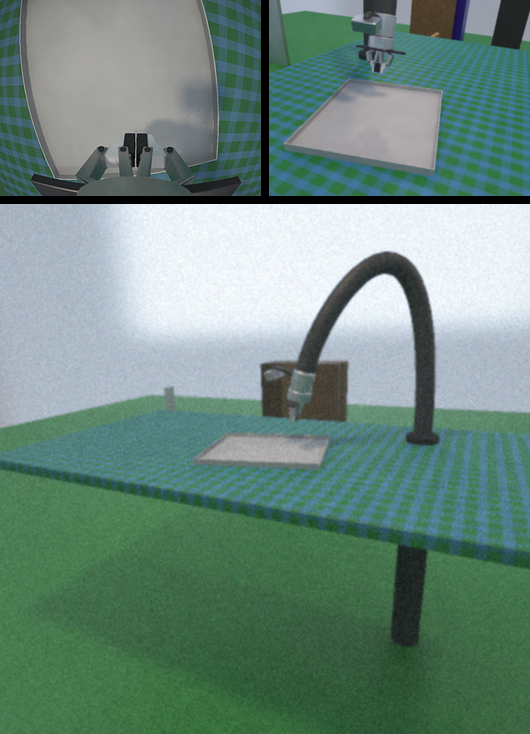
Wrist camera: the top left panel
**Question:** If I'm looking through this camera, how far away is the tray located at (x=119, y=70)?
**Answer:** 18.4 cm.

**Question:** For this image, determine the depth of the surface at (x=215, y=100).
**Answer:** 17.4 cm.

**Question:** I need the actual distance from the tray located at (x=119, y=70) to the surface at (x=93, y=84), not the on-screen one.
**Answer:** 3.8 cm.

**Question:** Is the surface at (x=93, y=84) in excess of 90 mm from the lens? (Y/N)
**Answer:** Y.

